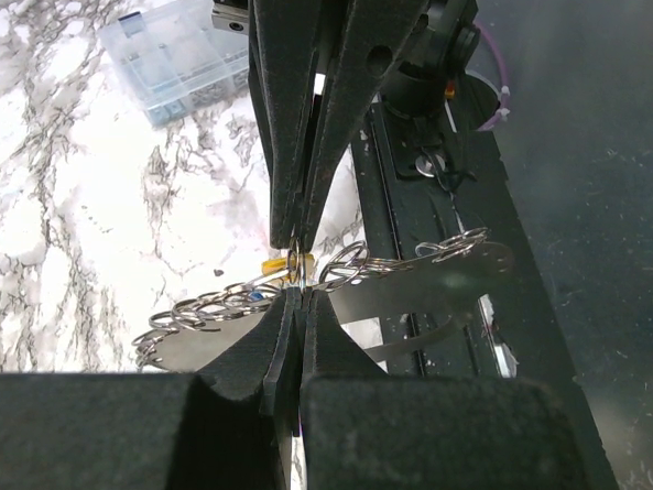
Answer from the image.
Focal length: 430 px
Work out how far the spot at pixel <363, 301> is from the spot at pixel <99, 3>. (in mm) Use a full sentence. The Euclidean distance from the spot at pixel <363, 301> to the spot at pixel <99, 3> measures 625 mm.
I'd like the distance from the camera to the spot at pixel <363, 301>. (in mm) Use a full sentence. From the viewpoint of this photo, the spot at pixel <363, 301> is 164 mm away.
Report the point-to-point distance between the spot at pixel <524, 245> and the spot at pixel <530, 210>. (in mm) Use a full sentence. The real-world distance between the spot at pixel <524, 245> and the spot at pixel <530, 210> is approximately 41 mm.
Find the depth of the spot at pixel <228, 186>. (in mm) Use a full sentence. The image puts the spot at pixel <228, 186> at a depth of 439 mm.
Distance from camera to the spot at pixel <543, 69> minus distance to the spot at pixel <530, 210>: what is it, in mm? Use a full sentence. Relative to the camera, the spot at pixel <543, 69> is deeper than the spot at pixel <530, 210> by 93 mm.
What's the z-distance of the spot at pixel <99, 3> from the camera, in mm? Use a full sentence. The camera is separated from the spot at pixel <99, 3> by 574 mm.
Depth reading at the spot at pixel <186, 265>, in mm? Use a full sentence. The distance between the lens and the spot at pixel <186, 265> is 398 mm.
